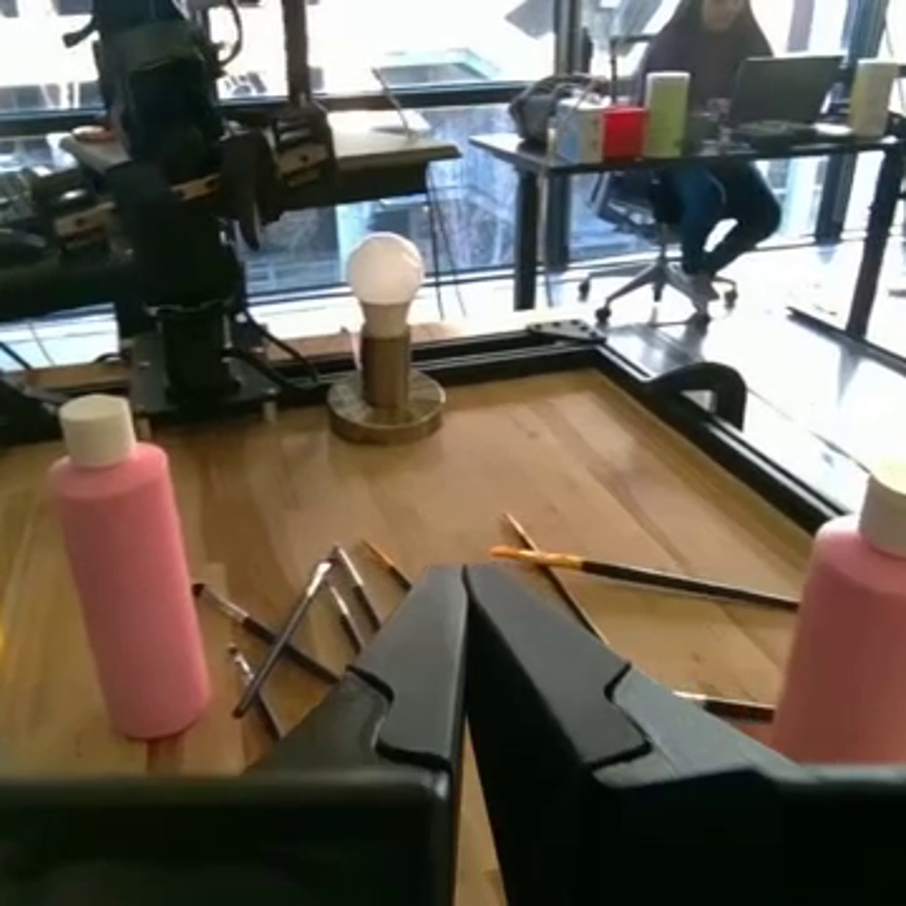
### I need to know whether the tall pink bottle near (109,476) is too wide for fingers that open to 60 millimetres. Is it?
No.

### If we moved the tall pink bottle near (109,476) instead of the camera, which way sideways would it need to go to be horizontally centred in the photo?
right

